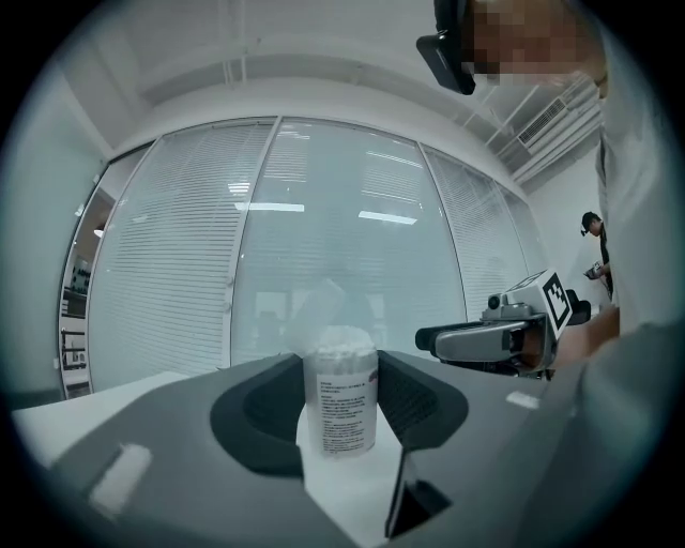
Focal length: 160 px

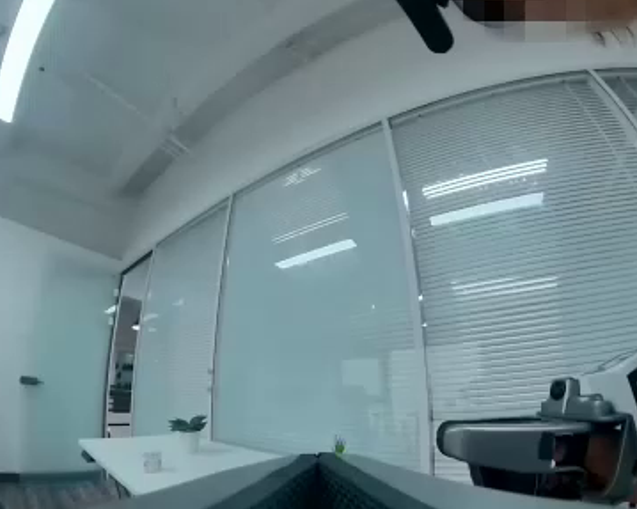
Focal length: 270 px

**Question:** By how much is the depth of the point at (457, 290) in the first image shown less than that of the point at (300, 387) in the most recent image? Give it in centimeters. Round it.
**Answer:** 24cm.

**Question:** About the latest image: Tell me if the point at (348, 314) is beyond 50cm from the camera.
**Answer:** Yes.

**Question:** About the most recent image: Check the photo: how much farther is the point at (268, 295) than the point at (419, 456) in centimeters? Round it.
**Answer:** 63cm.

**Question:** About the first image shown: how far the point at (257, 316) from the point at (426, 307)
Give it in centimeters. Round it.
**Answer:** 70cm.

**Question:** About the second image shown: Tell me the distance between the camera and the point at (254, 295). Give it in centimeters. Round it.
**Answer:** 134cm.

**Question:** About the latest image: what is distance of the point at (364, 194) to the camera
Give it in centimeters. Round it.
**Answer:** 123cm.

